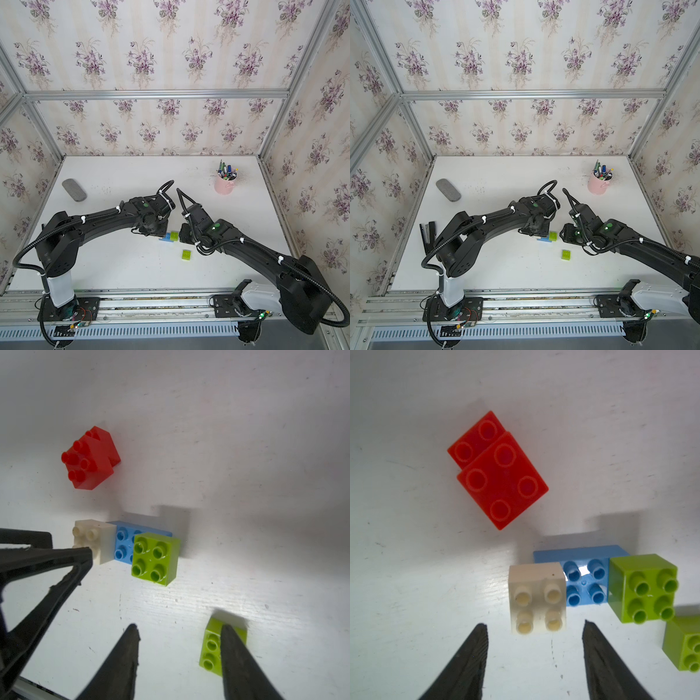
What's the sideways correction so the jaws line up with the blue brick near (584, 583)? No need to be exact.
right 31 mm
In which direction and by how much should the end effector translate sideways to align with the green brick near (643, 588)? No need to be exact.
right 60 mm
How far would my fingertips travel in a straight line to get to the cream brick near (537, 597)? No need to be exact.
16 mm
Along the line the hand is pointing, how far ahead of the fingertips does the green brick near (643, 588) lie? No need to be exact.
21 mm
Find how much the green brick near (643, 588) is above or below the end effector axis, per the wrist camera. No need to be exact.
up 7 mm
